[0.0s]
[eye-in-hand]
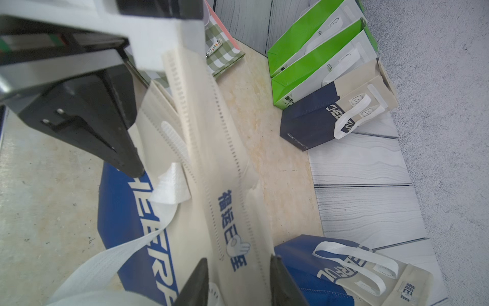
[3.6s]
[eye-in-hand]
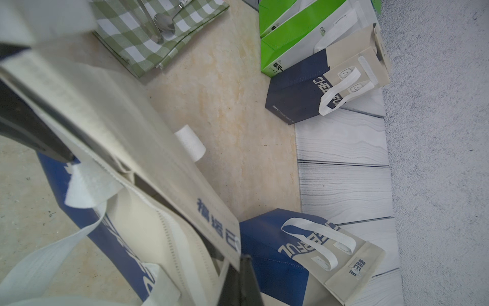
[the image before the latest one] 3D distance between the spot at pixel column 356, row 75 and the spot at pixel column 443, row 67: 8 inches
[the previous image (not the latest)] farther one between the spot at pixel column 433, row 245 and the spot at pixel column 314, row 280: the spot at pixel column 433, row 245
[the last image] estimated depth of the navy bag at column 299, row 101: 18 inches
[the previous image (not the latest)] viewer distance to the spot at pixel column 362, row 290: 10 inches
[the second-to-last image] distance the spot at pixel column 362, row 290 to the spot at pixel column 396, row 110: 17 inches
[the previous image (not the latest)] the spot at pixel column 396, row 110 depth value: 18 inches
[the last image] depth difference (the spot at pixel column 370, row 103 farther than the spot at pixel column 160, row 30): 5 inches
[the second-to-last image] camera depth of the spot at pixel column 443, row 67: 16 inches
